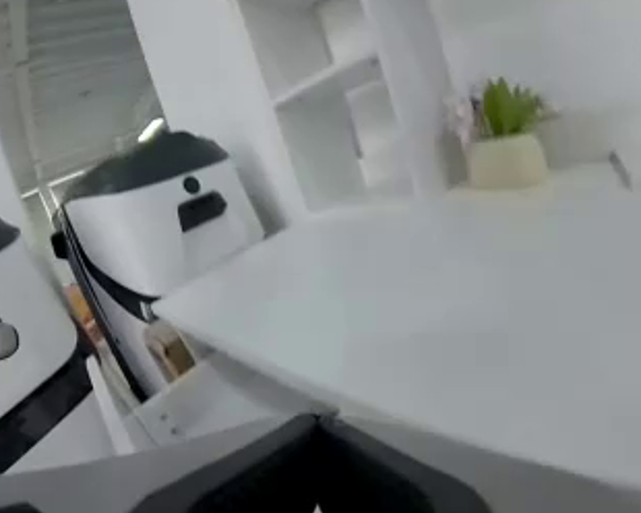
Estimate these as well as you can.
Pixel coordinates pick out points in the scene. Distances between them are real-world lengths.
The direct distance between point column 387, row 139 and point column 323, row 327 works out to 600 mm.
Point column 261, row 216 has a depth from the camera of 1212 mm.
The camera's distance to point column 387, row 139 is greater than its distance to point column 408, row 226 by 306 mm.
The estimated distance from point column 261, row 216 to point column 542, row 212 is 1029 mm.
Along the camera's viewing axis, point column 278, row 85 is 590 mm out.
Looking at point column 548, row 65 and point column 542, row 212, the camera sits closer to point column 542, row 212.
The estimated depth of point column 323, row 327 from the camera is 242 mm.
